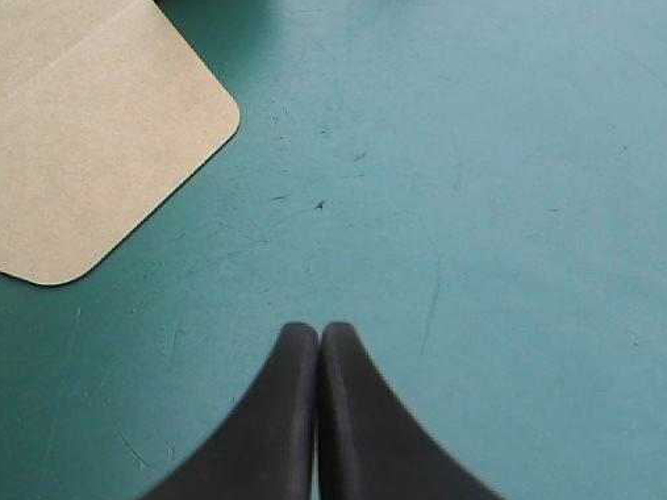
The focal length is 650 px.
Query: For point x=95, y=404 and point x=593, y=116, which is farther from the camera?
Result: point x=593, y=116
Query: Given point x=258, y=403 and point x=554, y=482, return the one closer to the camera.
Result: point x=258, y=403
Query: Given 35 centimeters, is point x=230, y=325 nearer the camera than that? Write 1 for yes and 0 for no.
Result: 1
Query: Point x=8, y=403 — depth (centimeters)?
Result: 24.0
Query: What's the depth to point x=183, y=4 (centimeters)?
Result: 34.7
